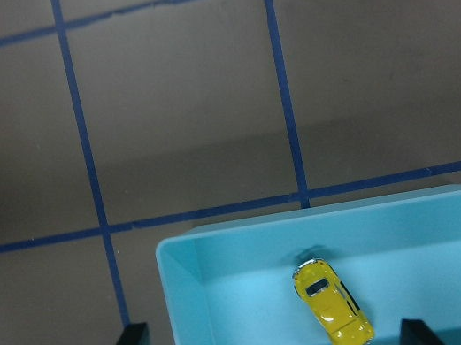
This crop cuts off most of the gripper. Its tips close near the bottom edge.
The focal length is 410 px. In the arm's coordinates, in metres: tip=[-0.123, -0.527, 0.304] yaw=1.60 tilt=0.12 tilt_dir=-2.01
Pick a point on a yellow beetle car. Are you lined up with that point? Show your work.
Yellow beetle car: at (319, 286)
Spot straight below the gripper: (282, 222)
Offset right in the image ≈ 0.039 m
Offset up in the image ≈ -0.062 m
Image right, in the arm's axes = (cos(yaw), sin(yaw)) = (cos(1.60), sin(1.60)) = (-0.029, 1.000)
Image up, in the arm's axes = (-sin(yaw), cos(yaw)) = (-1.000, -0.029)
Move = offset right * image right + offset up * image up = 0.039 * (-0.029, 1.000) + (-0.062) * (-1.000, -0.029) = (0.061, 0.041) m
Goal = tip + move = (-0.123, -0.527) + (0.061, 0.041) = (-0.062, -0.486) m
Distance to move = sqrt(0.061^2 + 0.041^2) = 0.073 m
Lined up (within 0.02 m)? 0.073 >= 0.02, so no
